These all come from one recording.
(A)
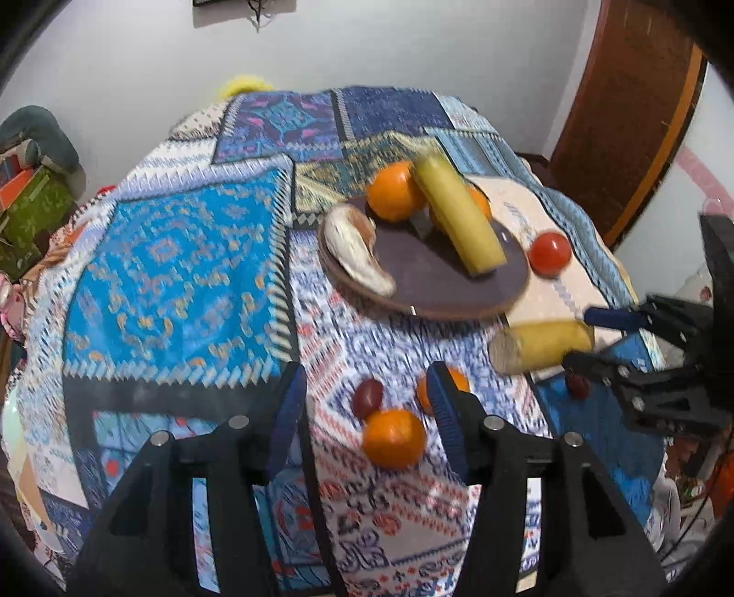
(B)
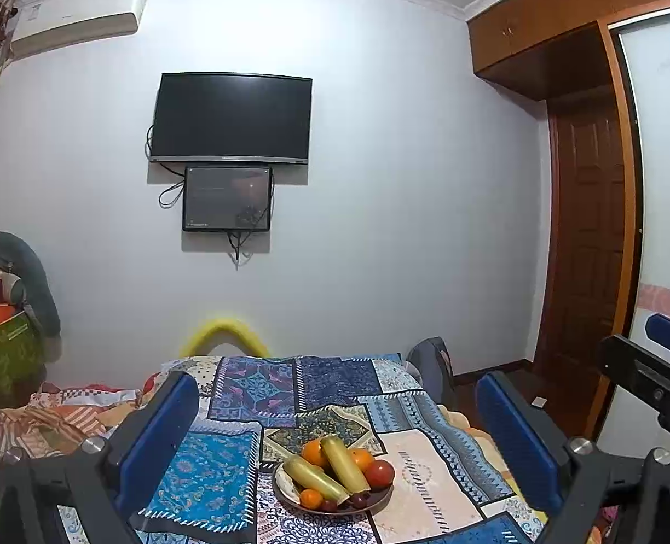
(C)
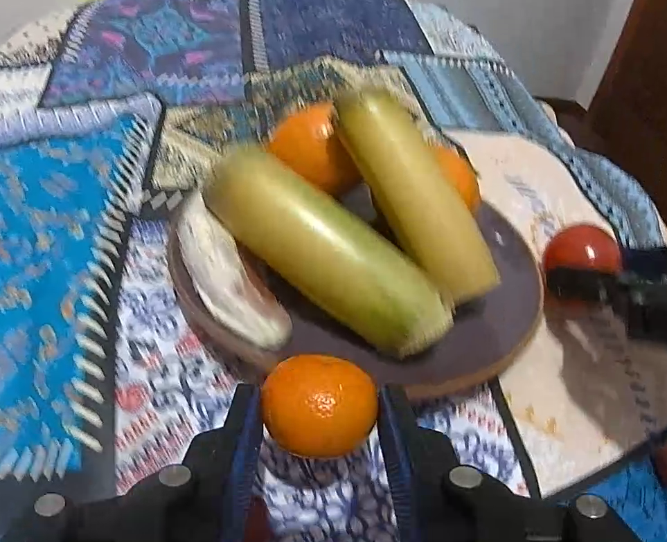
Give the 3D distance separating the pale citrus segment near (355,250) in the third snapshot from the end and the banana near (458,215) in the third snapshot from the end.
3.5 inches.
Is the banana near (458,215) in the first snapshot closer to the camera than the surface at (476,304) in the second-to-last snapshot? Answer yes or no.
Yes.
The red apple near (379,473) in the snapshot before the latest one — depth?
17.7 inches.
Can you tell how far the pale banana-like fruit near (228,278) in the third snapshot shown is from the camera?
6.5 inches.
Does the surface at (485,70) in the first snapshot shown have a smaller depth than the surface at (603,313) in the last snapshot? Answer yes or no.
No.
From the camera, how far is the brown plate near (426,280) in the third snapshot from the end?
9.0 inches.
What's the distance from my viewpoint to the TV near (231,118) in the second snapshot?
53.1 inches.
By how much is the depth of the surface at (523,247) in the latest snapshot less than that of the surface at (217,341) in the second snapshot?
50.3 inches.
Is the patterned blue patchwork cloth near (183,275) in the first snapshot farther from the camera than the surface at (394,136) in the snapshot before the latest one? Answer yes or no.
No.
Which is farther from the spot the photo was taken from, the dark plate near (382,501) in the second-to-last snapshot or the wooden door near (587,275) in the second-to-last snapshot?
The wooden door.
